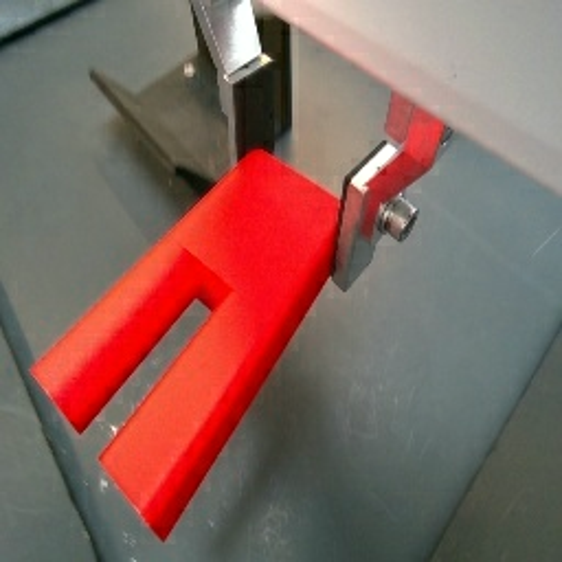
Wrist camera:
- What's the straight distance from the spot at pixel 486,152 over to the spot at pixel 545,479 (cm)? A rough figure will do.
- 19 centimeters
- Tell me the depth offset from the spot at pixel 400,448 to the spot at pixel 53,20. (in cm) A rough figure will do.
- 21 centimeters
- Which is closer: the spot at pixel 545,479, the spot at pixel 240,323?
- the spot at pixel 240,323
- Which has the lower depth value, the spot at pixel 178,18 or the spot at pixel 203,102?
- the spot at pixel 203,102
- what depth is the spot at pixel 486,152 at
(in cm) A rough figure will do.
- 26 centimeters
